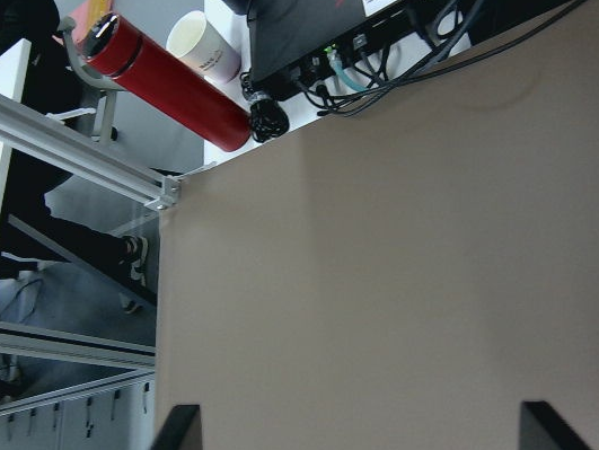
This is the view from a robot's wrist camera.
Q: For this image, determine the depth of point (431, 130). Round it. Tell me briefly.
A: Roughly 20 inches from the viewpoint.
Q: Compute the depth of point (341, 252) in camera coordinates. Round it. Tell me briefly.
A: Looks like 22 inches.
Q: What's the distance to point (385, 443) from the camera position? Round it. Tell me briefly.
A: Point (385, 443) sits about 18 inches away.
Q: Ranking point (479, 120) and point (545, 393) by distance from the camera, which comes out farther? Tell me briefly.
A: Point (479, 120), I'd say.
